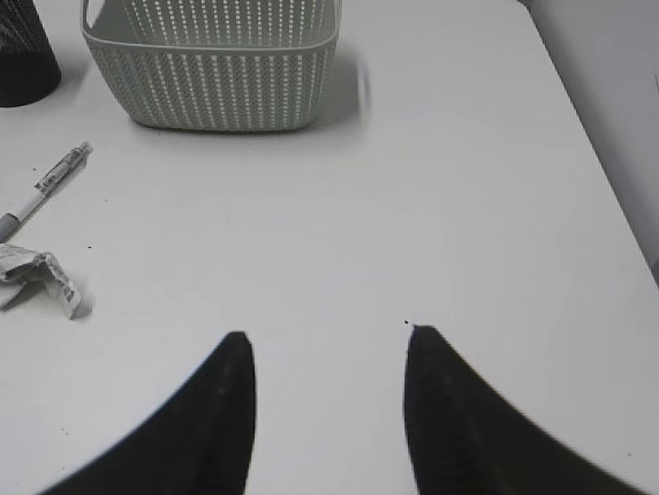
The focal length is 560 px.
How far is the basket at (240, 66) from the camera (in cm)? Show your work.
Physical size ≈ 18.2 cm
Edge pixels: (98, 65), (331, 65)
Size in the image = 331 - 98 = 233 px
Distance = focal length × physical size / size in the image = 560 × 18.2 / 233 = 43.7 cm
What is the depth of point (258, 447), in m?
0.329
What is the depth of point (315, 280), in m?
0.402
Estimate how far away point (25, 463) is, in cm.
32.1
